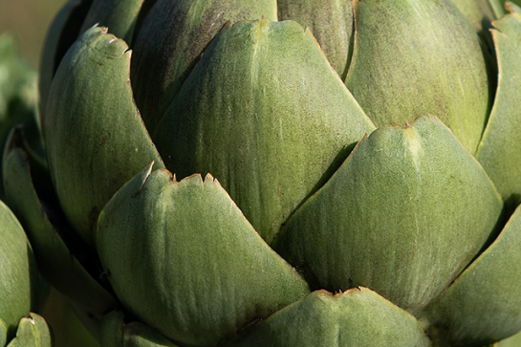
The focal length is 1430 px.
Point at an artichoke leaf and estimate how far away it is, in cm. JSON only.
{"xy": [396, 216], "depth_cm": 27.6}
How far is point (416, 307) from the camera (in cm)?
28.6
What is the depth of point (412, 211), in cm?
27.6
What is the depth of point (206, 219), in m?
0.275
